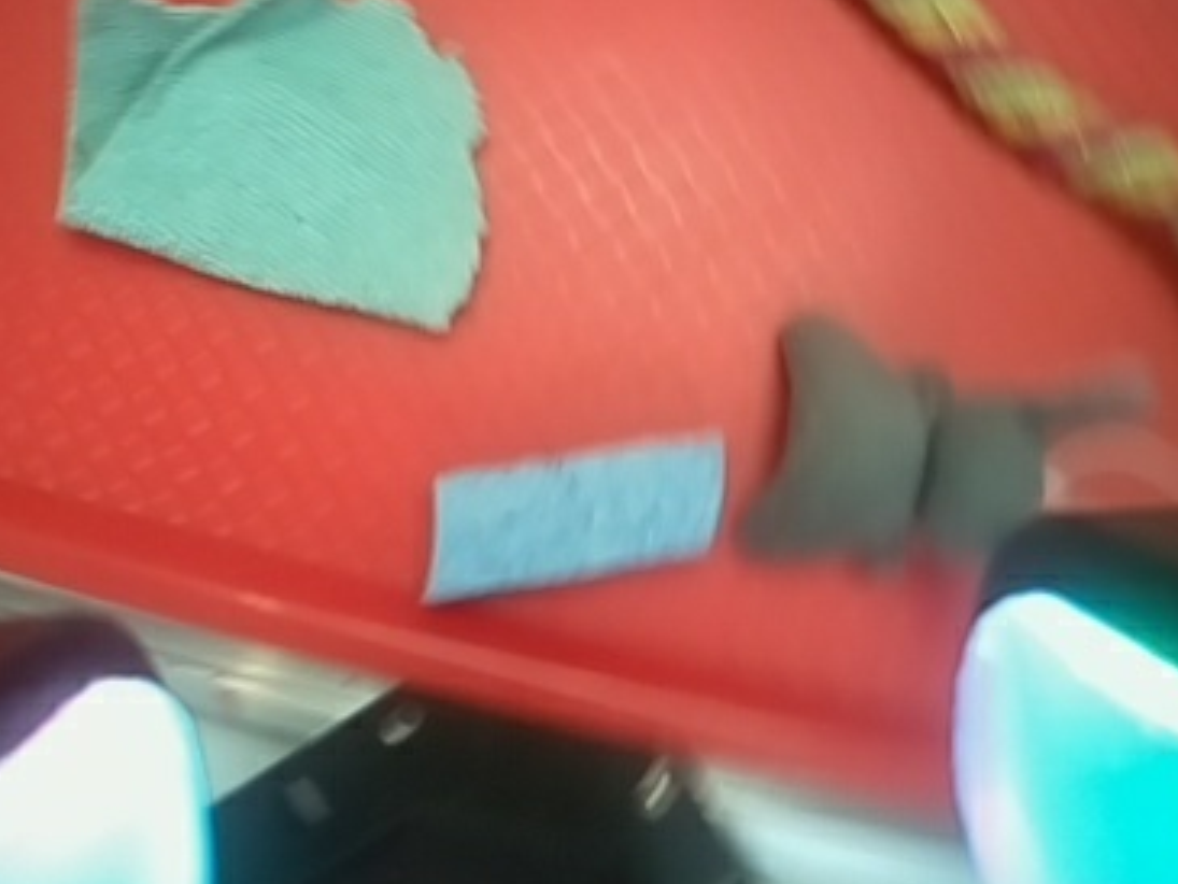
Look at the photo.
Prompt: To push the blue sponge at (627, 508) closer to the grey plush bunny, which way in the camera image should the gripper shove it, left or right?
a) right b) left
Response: a

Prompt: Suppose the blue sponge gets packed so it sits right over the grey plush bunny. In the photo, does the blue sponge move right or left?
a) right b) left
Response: a

